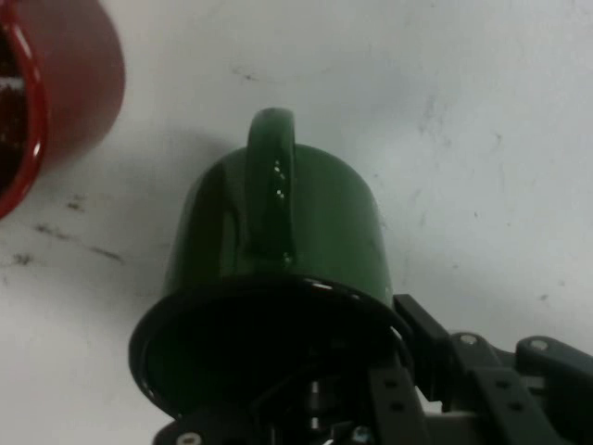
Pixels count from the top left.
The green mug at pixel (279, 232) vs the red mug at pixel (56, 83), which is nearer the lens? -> The green mug
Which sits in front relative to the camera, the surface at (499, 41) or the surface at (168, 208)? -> The surface at (499, 41)
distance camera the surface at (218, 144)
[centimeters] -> Around 26.3 centimetres
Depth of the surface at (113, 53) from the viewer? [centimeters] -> Around 24.5 centimetres
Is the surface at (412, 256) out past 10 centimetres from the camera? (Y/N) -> Y
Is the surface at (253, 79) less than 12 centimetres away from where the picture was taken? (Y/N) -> N
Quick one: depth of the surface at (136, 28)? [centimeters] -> Around 24.9 centimetres
